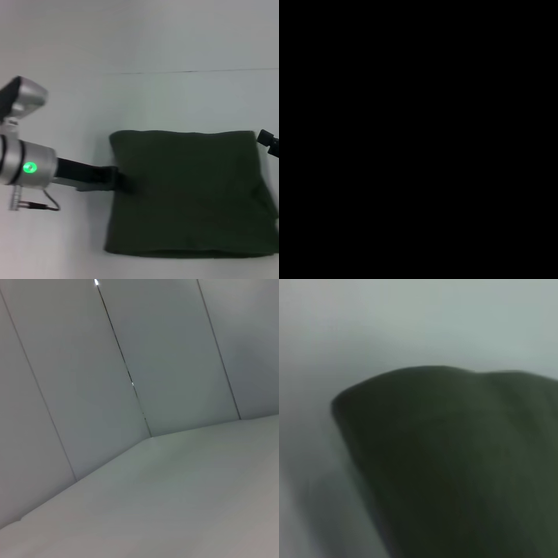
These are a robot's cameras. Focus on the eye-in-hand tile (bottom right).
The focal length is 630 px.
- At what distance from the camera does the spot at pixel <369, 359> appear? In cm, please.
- 25.3 cm.
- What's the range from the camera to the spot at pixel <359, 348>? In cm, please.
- 25.1 cm.
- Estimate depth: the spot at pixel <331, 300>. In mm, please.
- 250 mm.
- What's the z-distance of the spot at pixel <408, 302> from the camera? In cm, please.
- 28.5 cm.
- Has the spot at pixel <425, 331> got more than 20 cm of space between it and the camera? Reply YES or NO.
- YES.
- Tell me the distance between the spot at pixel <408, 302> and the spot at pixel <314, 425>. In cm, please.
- 9.1 cm.
